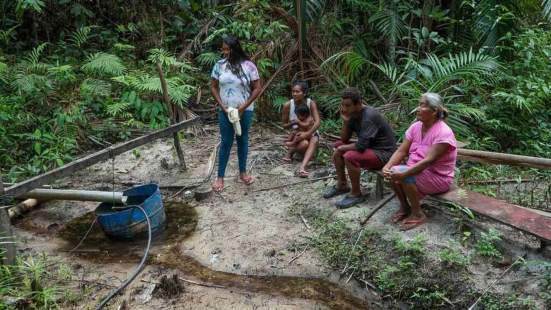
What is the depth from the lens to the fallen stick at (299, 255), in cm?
404.7
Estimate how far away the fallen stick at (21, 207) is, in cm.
500.4
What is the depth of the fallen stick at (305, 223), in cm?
455.5
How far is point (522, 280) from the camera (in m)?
3.180
